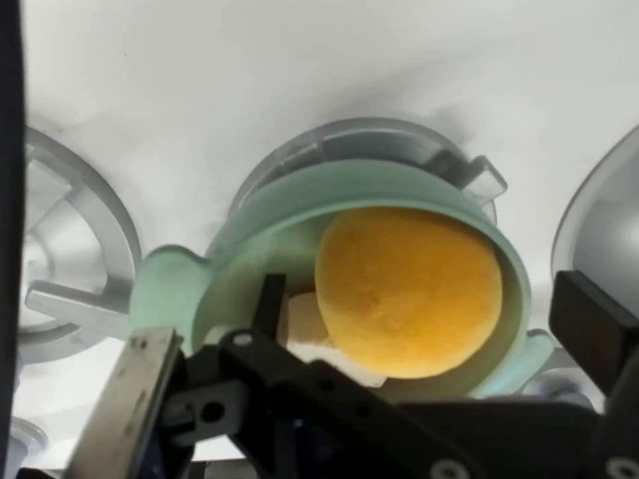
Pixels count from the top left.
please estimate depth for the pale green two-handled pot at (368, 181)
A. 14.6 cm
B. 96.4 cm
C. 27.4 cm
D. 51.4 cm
A. 14.6 cm
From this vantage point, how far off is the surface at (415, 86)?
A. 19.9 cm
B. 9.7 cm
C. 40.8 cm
A. 19.9 cm
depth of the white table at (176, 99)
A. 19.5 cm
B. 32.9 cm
A. 19.5 cm
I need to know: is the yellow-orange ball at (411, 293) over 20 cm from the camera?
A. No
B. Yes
A. No
